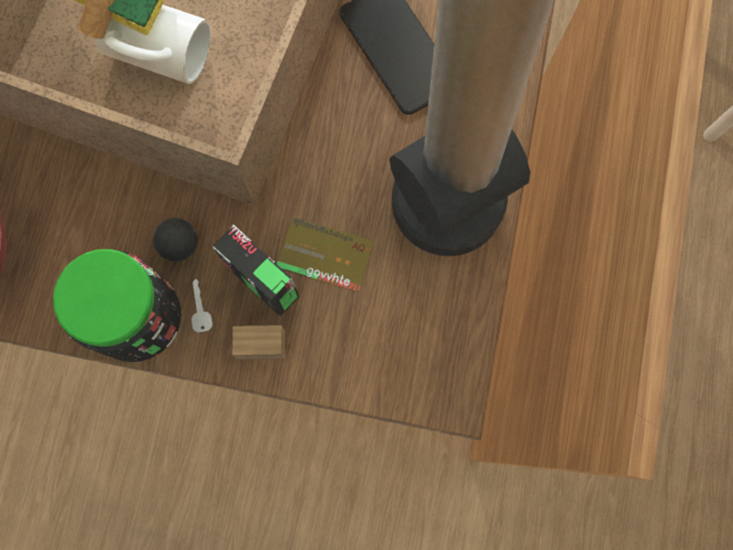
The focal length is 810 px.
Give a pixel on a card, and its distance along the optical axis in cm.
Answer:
(325, 254), 81.1 cm

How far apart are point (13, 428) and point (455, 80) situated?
128.5 centimetres

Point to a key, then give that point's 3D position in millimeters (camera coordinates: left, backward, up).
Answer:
(201, 314), at (162, -795, -39)

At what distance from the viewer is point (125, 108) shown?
0.839m

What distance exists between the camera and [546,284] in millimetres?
1104

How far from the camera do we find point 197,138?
83.3 centimetres

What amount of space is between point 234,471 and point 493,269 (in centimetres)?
86.0

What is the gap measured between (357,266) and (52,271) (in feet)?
0.994

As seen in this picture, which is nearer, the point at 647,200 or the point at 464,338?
the point at 647,200

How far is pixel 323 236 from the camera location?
815mm

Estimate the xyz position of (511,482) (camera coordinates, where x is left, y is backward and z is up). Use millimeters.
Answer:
(-268, -1496, -383)

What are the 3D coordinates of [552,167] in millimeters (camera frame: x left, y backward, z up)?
(-285, -1238, 164)

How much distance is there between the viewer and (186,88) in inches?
33.24

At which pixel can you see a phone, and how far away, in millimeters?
(393,48), 851 millimeters

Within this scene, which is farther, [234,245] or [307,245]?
[307,245]

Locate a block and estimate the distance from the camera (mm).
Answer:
(258, 342), 753 mm

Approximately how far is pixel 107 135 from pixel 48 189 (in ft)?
0.358

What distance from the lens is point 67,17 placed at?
859 millimetres

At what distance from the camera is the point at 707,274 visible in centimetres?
158.3

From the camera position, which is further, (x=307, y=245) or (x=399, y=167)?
(x=307, y=245)

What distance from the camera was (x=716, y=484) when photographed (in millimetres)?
1500
